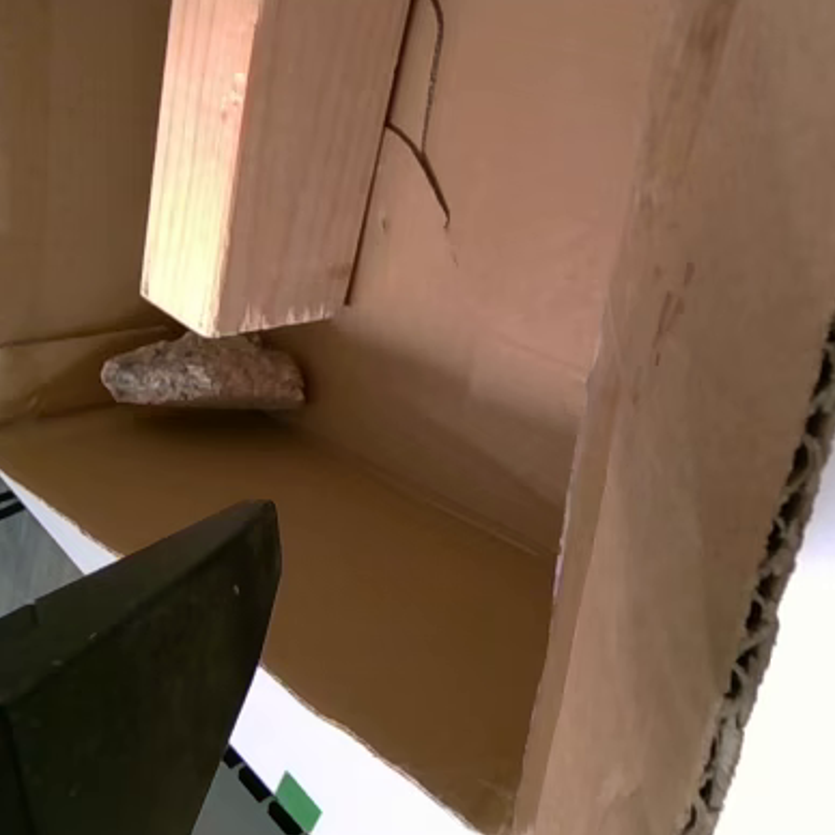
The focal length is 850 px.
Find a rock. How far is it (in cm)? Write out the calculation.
Pixel: (190, 371)
Edges: (104, 367), (300, 375)
Apparent span = sqrt((300 - 104)^2 + (375 - 367)^2) = 196 px
Actual span ≈ 6.7 cm
Distance = focal length * actual span / apparent span = 850 * 6.7 / 196 = 29.1 cm
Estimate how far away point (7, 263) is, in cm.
27.0
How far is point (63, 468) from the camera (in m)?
0.273
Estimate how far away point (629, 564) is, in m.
0.094
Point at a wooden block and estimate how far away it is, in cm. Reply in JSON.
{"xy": [291, 1], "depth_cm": 22.5}
